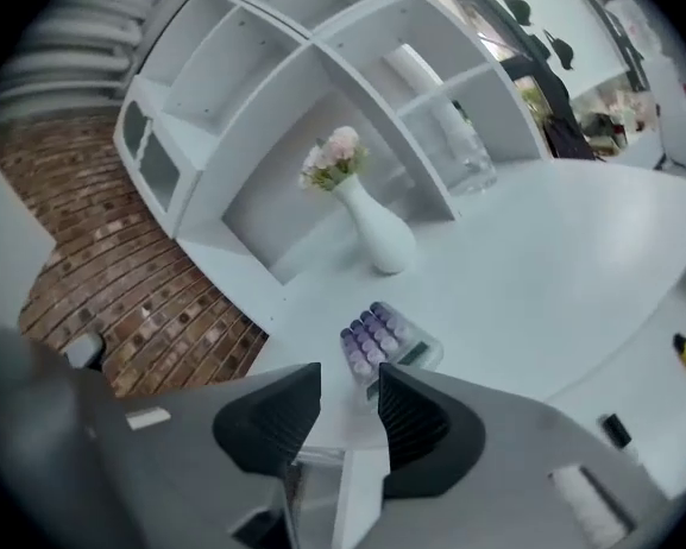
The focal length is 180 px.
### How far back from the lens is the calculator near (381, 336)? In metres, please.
0.19 metres.

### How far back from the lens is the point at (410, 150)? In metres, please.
0.31 metres.

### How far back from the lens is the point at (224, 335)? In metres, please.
0.62 metres.

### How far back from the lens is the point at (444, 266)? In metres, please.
0.26 metres.

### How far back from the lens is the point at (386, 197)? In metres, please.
0.63 metres.

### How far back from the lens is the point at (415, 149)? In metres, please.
0.29 metres.

